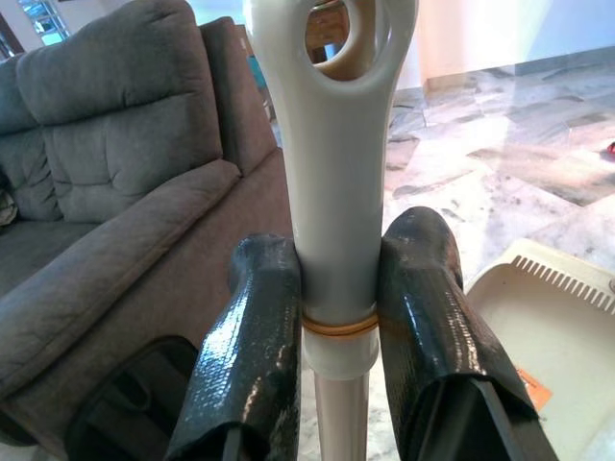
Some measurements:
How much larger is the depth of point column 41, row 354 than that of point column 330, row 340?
20.6 inches
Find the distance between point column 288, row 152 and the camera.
3.1 inches
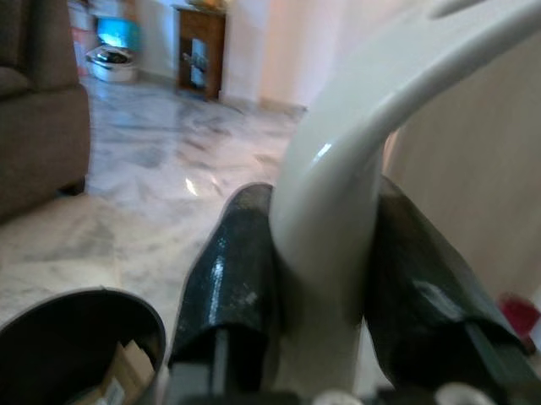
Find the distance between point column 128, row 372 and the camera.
27.0 inches
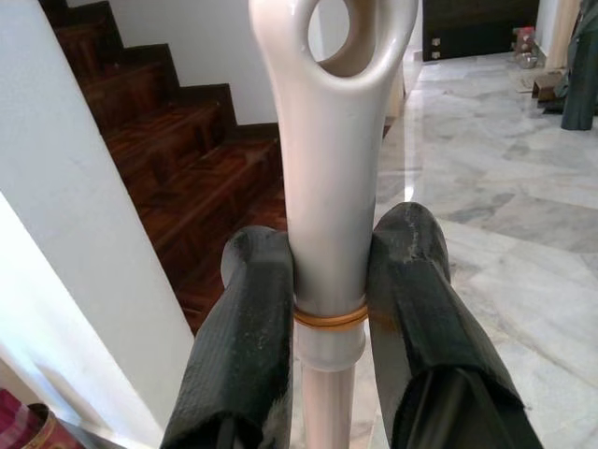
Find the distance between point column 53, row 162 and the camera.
18.9 inches
